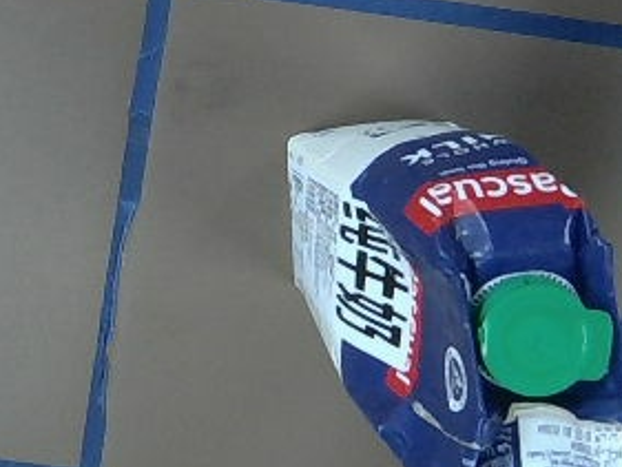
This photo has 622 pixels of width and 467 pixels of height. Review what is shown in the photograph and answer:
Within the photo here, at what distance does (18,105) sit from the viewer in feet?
1.427

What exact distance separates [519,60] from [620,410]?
212 mm

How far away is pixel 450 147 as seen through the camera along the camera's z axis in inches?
13.17

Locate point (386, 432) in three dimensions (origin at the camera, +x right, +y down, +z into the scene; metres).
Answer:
(0.022, 0.060, 0.327)

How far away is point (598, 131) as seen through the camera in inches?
18.82

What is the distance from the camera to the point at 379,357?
1.145ft

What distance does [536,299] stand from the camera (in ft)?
0.944

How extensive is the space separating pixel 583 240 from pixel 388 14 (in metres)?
0.182

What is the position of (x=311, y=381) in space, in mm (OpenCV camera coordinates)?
(-1, 69, 491)

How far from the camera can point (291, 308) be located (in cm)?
48.0

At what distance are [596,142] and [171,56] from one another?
193 millimetres

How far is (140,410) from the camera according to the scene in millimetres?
482

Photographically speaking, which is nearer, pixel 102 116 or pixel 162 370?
pixel 102 116

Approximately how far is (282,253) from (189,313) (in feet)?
0.166

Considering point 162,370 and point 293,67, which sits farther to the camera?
point 162,370

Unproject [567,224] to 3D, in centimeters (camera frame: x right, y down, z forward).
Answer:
(7.1, -0.3, 30.1)

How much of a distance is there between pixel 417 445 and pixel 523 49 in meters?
0.215

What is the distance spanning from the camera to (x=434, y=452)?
0.992 feet

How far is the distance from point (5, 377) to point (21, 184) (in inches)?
3.62

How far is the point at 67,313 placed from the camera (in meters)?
0.464
